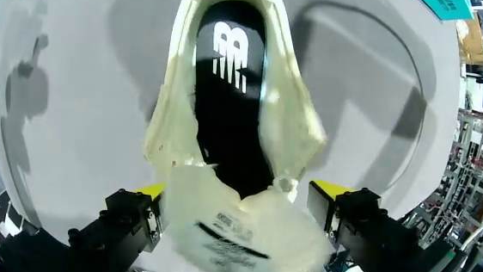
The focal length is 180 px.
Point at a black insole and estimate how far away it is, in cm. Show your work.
Location: (231, 44)
Endpoints: (195, 101), (260, 98)
Span in pixels = √((260 - 195)² + (101 - 98)²) = 65 px
Physical span ≈ 5.5 cm
Depth = focal length · physical span / span in pixels = 180 · 5.5 / 65 = 15.2 cm
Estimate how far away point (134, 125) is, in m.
0.182
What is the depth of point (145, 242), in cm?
6.1
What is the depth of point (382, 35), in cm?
20.4
